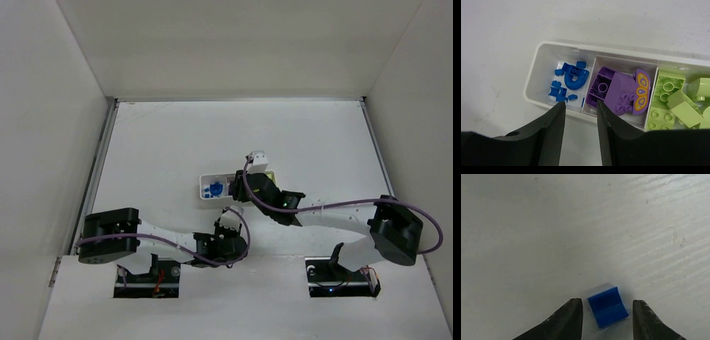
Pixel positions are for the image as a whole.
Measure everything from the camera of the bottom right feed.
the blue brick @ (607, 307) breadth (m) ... 0.016
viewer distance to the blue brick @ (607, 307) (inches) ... 5.9
